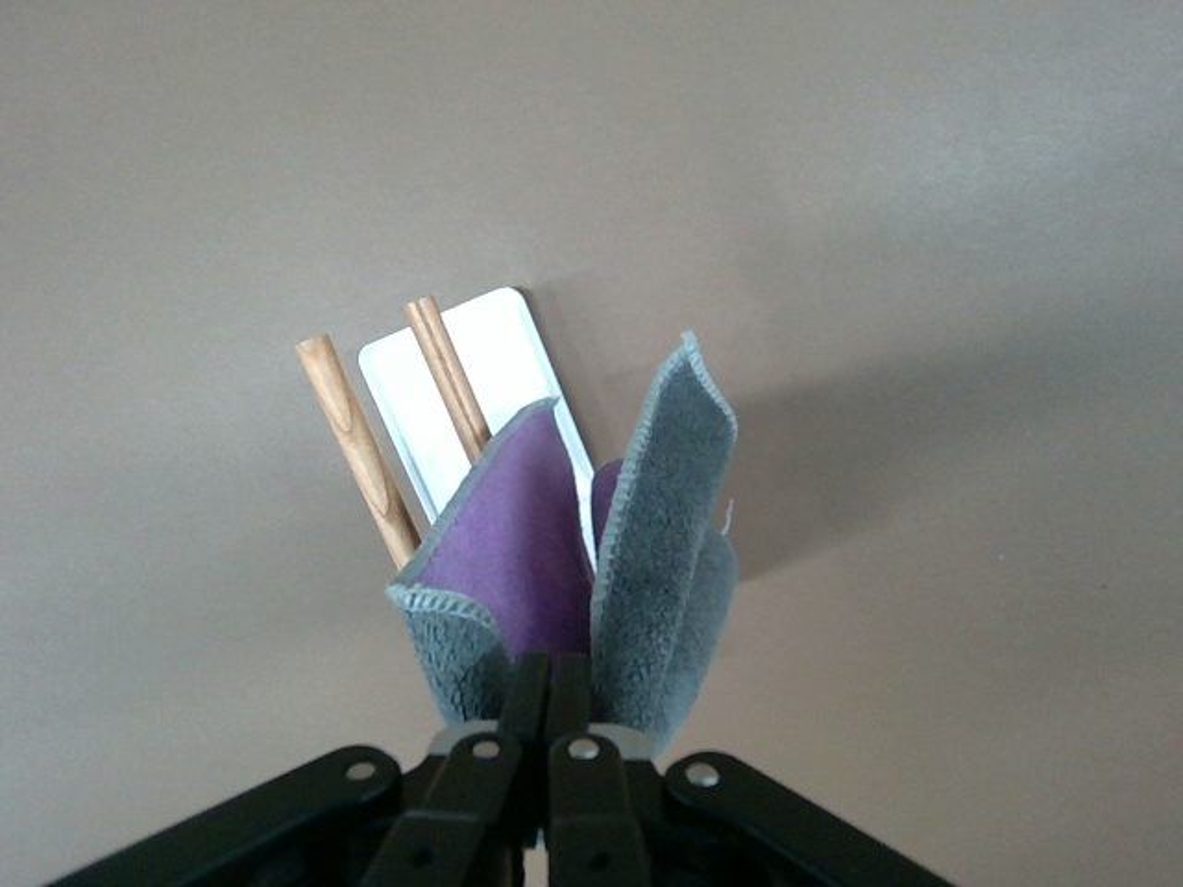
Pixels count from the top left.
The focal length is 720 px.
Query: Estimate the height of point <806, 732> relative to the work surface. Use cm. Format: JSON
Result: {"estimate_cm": 0.0}
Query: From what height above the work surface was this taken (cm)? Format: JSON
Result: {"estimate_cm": 41.4}
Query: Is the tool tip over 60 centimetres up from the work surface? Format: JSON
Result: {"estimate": false}
